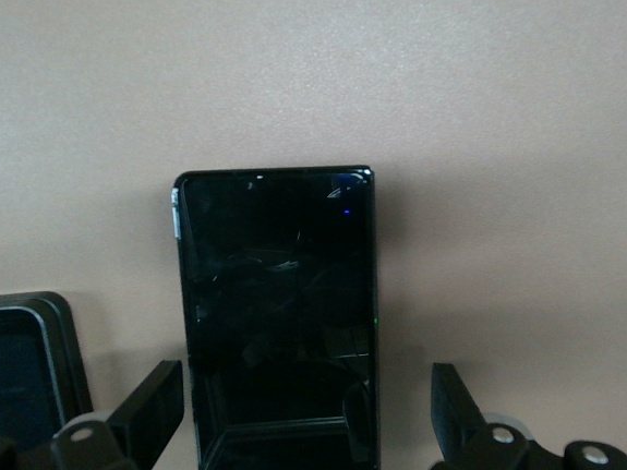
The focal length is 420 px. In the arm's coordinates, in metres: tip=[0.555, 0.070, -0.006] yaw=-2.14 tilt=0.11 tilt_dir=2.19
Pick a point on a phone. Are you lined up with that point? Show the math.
Phone: at (277, 241)
Spot straight below the gripper: (308, 372)
Gap right in the image ≈ -0.006 m
Gap up in the image ≈ 0.058 m
Image right, in the arm's axes = (cos(yaw), sin(yaw)) = (cos(-2.14), sin(-2.14)) = (-0.539, -0.842)
Image up, in the arm's axes = (-sin(yaw), cos(yaw)) = (0.842, -0.539)
Move = gap right * image right + gap up * image up = -0.006 * (-0.539, -0.842) + 0.058 * (0.842, -0.539) = (0.052, -0.026) m
Goal = tip + move = (0.555, 0.070) + (0.052, -0.026) = (0.607, 0.044) m
Distance to move = sqrt(0.052^2 + (-0.026)^2) = 0.058 m
Lined up (within 0.02 m)? 0.058 >= 0.02, so no
